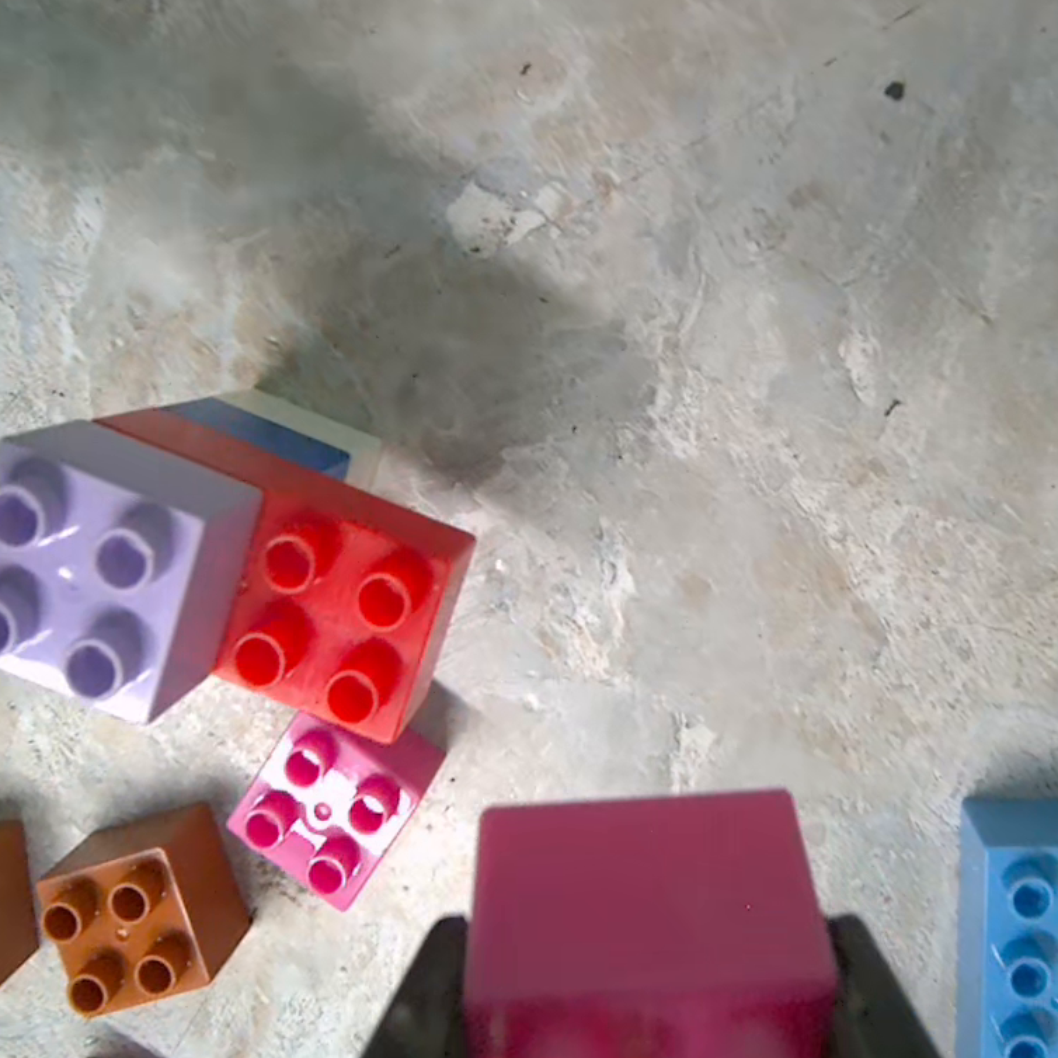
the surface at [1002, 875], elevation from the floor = 0.019 meters.
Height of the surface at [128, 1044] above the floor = 0.000 meters.
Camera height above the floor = 0.202 meters.
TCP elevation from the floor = 0.114 meters.
